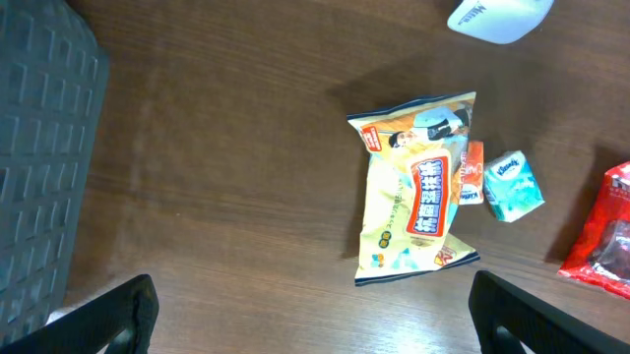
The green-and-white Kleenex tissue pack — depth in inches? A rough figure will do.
15 inches
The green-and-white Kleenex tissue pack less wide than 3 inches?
yes
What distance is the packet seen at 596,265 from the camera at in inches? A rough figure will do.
15 inches
